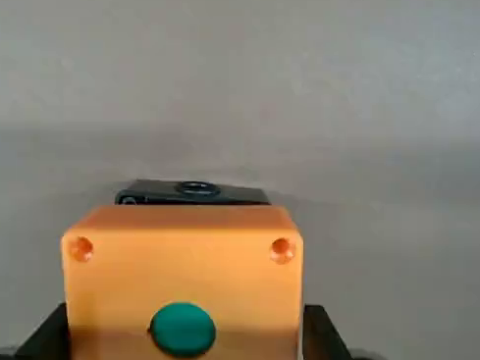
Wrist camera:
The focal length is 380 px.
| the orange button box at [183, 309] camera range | 12 cm |
